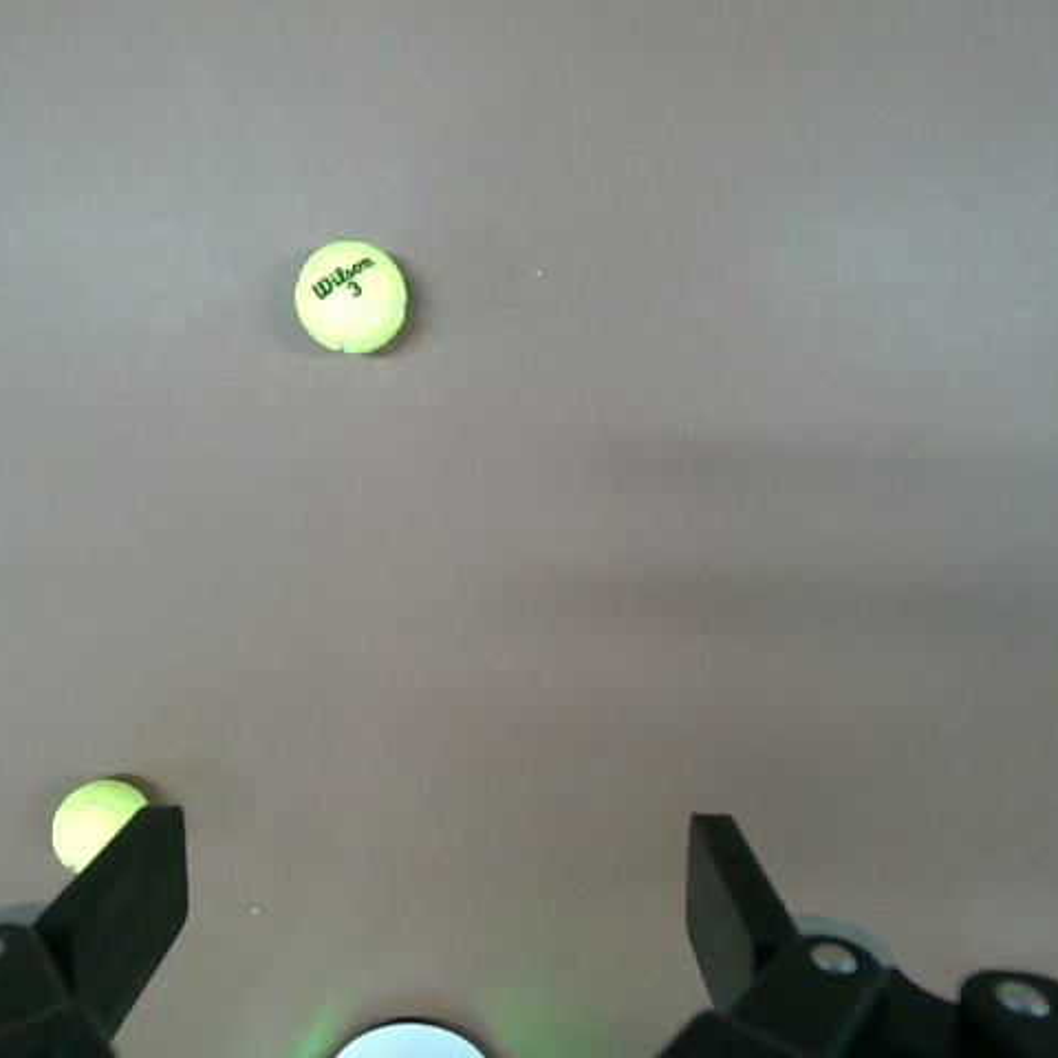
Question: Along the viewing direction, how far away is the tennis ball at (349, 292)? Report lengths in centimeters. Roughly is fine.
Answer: 51

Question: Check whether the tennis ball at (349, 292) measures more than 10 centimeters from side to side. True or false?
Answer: false

